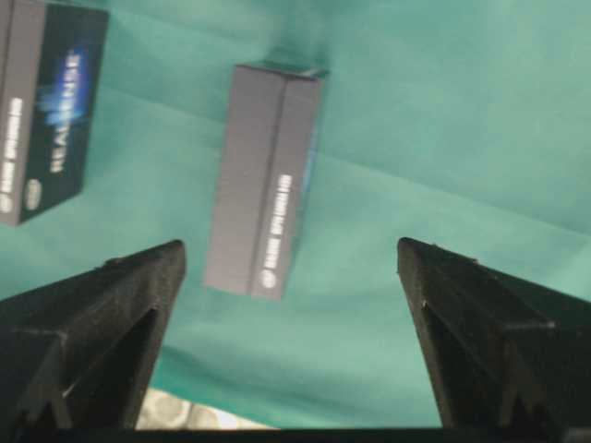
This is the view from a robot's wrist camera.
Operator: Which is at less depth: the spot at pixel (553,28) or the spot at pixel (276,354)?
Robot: The spot at pixel (553,28) is closest.
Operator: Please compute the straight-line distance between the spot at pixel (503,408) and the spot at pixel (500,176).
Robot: That's roughly 36.1 centimeters.
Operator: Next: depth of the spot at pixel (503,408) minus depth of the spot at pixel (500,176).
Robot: That's about -33.5 centimeters.
